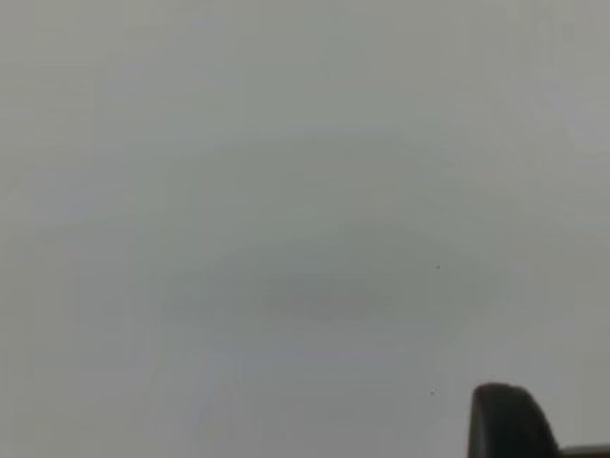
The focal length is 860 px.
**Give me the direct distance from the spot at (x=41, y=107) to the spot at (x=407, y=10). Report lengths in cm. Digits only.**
25.0

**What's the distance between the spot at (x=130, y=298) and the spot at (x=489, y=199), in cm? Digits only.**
22.2

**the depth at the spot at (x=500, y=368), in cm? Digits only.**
47.7

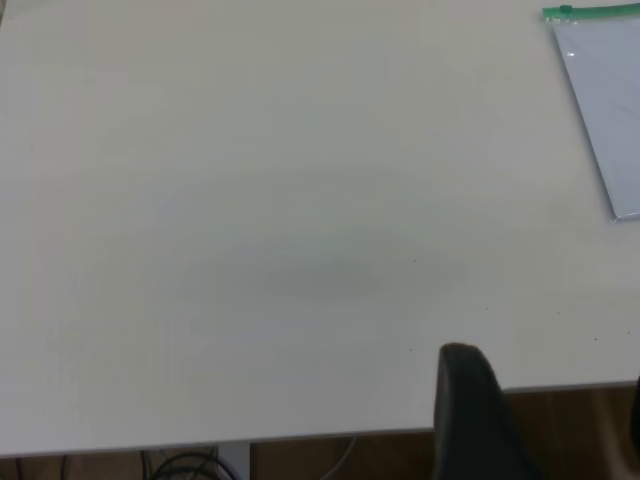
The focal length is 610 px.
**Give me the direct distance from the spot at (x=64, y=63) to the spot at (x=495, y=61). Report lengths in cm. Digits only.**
41.7

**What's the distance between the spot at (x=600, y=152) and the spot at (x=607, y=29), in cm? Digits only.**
14.2

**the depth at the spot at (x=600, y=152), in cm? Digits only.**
54.0

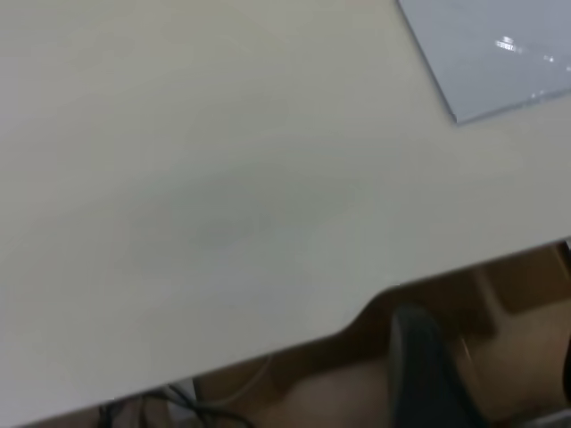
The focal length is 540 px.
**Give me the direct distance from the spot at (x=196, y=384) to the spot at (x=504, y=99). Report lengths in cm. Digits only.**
92.5

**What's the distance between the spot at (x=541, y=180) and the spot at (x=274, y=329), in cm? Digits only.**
27.8

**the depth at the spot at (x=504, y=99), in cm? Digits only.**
52.9

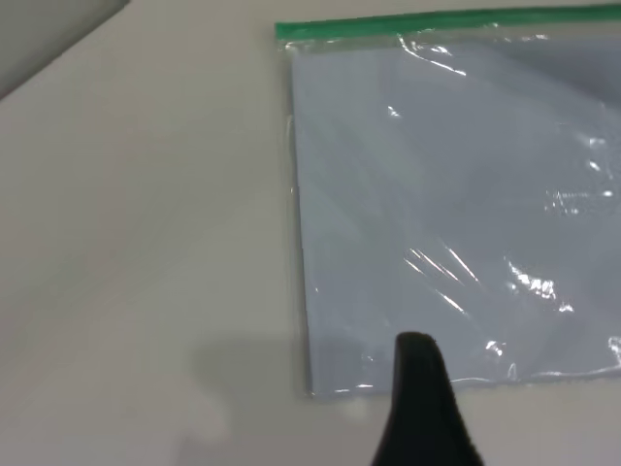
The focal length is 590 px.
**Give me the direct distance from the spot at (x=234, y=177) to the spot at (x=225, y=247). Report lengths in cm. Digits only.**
4.6

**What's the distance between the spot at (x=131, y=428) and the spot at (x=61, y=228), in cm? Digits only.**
12.8

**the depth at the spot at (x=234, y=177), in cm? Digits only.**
37.8

